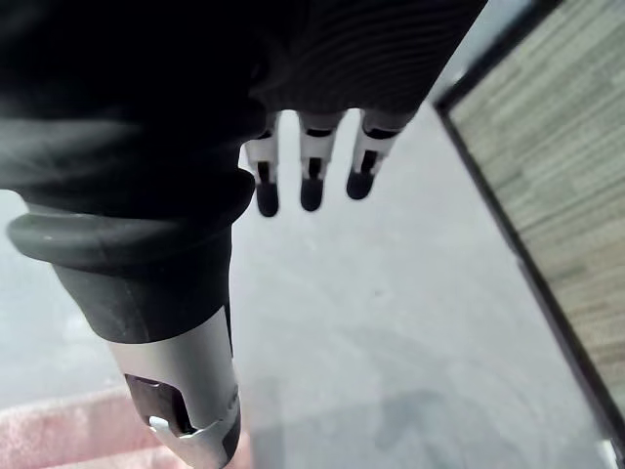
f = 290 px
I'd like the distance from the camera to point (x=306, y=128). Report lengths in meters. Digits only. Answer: 0.110
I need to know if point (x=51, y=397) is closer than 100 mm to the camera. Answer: No
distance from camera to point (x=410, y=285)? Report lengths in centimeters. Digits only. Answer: 40.7
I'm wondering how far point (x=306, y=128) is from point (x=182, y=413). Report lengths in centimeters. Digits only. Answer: 9.9
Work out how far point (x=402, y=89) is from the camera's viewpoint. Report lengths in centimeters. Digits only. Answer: 7.8
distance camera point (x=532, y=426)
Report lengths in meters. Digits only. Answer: 0.384
